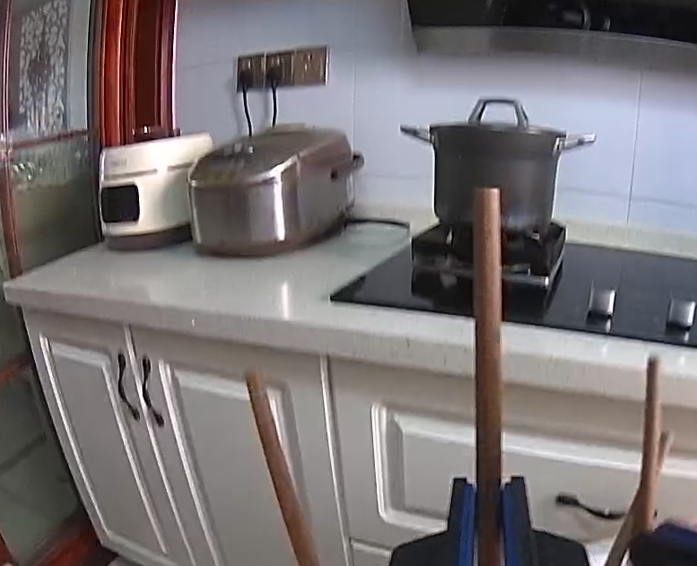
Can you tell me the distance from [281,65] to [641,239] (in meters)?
0.906

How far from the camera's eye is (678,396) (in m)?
0.492

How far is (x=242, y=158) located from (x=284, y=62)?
42.7cm

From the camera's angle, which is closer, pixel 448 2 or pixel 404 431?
pixel 404 431

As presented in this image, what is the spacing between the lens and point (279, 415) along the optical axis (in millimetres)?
782

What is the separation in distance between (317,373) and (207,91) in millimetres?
973

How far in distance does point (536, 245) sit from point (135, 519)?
3.298 feet

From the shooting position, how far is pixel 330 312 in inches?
27.88

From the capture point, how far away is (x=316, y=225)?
1.032m

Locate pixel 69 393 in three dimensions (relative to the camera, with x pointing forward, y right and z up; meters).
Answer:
(1.035, -0.594, -0.200)

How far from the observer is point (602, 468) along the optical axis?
0.579 metres

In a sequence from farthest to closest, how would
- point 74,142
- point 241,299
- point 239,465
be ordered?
point 74,142, point 239,465, point 241,299

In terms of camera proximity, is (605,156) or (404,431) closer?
(404,431)

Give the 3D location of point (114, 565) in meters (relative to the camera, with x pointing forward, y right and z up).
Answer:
(1.260, -0.677, -0.706)

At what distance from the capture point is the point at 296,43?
1.236m

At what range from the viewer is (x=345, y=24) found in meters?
1.169

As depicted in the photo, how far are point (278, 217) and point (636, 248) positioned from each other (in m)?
0.673

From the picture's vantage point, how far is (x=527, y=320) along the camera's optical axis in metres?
0.639

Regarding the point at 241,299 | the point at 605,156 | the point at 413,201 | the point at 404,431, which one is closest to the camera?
the point at 404,431

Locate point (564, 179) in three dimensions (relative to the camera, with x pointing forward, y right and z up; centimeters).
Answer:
(104.9, 42.6, 21.9)

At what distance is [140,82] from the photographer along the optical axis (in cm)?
139.8

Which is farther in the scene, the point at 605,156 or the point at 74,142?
the point at 74,142

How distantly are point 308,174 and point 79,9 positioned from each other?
90.8 centimetres
